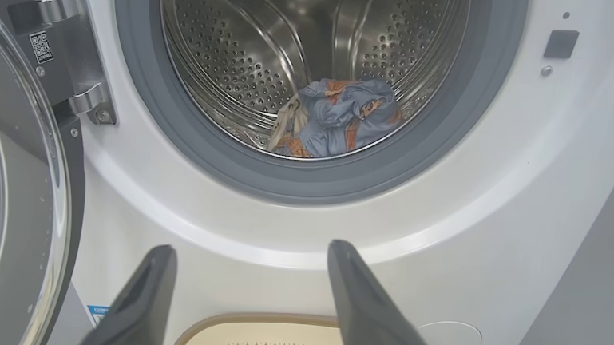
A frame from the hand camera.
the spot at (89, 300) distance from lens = 46 cm
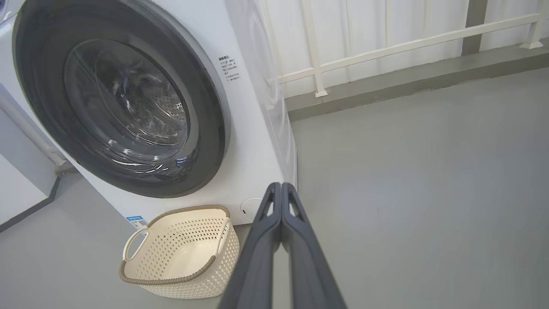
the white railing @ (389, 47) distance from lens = 109 cm
